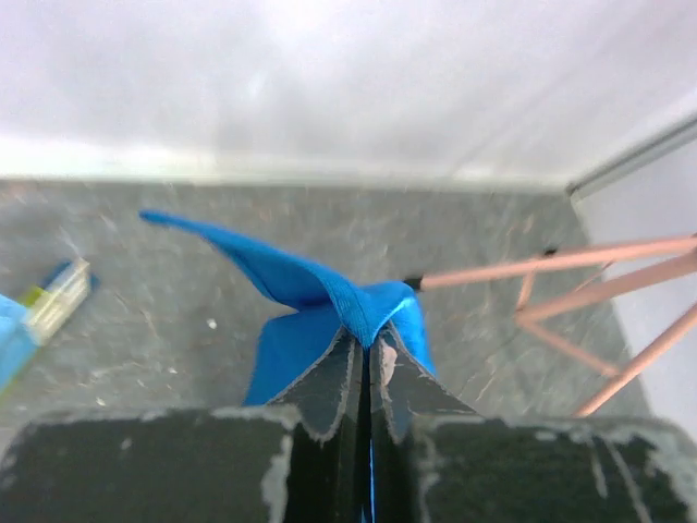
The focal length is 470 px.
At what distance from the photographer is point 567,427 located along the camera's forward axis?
3.2 centimetres

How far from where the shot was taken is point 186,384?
43.1 centimetres

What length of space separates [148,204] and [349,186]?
23.2cm

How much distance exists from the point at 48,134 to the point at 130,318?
177mm

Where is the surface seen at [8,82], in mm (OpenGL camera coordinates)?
(-254, 134, -364)

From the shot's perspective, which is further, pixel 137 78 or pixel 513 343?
pixel 513 343

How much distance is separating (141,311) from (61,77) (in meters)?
0.199

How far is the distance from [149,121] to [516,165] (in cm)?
50.8

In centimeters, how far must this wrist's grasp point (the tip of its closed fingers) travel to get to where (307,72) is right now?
32.9

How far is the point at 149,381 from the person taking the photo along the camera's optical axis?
41.9 cm

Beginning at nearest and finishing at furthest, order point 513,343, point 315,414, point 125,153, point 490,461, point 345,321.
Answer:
1. point 490,461
2. point 315,414
3. point 345,321
4. point 125,153
5. point 513,343

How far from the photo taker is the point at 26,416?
1.227 ft

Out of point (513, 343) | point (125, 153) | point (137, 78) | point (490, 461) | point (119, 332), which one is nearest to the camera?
point (490, 461)

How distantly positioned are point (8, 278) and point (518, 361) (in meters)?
0.565

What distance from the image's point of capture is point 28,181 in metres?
0.432

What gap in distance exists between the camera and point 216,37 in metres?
0.363

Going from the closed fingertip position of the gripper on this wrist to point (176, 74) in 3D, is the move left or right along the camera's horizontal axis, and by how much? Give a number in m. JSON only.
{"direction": "left", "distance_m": 0.145}

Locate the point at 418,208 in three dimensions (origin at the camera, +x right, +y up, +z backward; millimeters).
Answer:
(95, 71, -627)

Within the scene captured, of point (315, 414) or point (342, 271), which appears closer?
point (315, 414)

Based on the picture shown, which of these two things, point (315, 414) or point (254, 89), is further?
point (254, 89)

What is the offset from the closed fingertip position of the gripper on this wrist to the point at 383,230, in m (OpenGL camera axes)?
(0.039, 0.058, -0.440)

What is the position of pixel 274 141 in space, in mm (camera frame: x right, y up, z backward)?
(-77, 128, -506)

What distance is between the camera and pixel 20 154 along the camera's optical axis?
42.9 cm

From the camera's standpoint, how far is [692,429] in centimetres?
69.1

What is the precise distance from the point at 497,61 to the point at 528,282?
260 mm

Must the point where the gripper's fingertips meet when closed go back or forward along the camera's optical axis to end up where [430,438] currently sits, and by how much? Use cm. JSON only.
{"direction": "back", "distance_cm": 11.7}

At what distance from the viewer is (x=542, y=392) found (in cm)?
61.6
